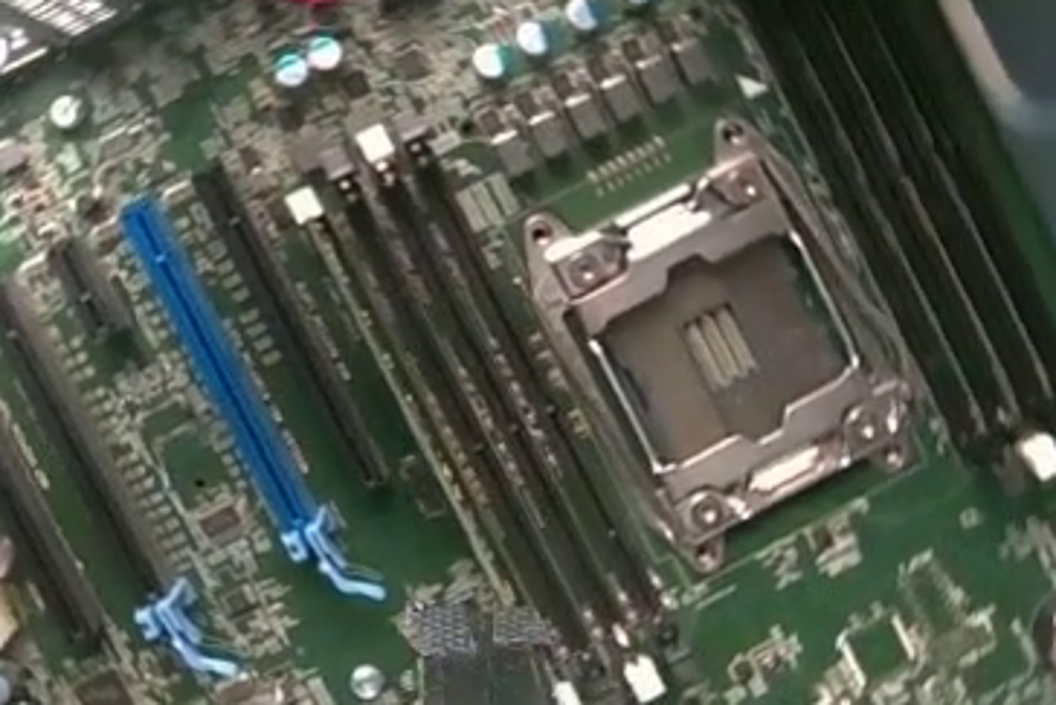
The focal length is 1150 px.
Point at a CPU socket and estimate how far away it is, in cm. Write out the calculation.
Position in the image: (709, 314)
Edges: (656, 199), (803, 492)
Size in the image = √((803 - 656)² + (492 - 199)²) = 328 px
True size ≈ 8.4 cm
Distance from the camera = focal length · true size / size in the image = 1150 · 8.4 / 328 = 29.5 cm
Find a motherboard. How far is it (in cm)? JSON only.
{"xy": [593, 285], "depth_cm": 28.9}
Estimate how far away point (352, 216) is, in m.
0.289
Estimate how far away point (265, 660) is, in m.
0.294
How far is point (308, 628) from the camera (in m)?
0.294
